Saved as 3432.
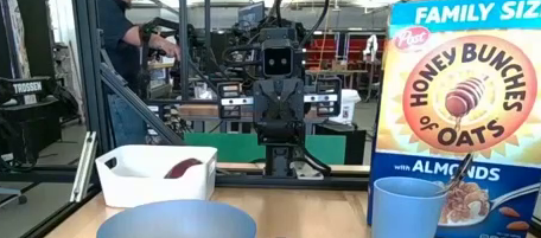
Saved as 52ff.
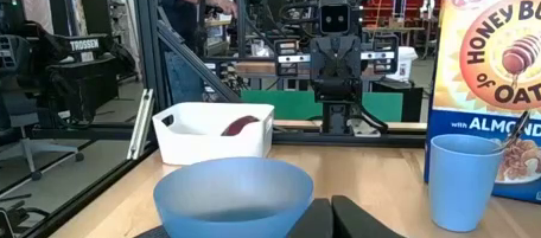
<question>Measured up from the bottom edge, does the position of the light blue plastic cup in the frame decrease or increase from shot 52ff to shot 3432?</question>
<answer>decrease</answer>
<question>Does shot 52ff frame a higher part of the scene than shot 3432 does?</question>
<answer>no</answer>
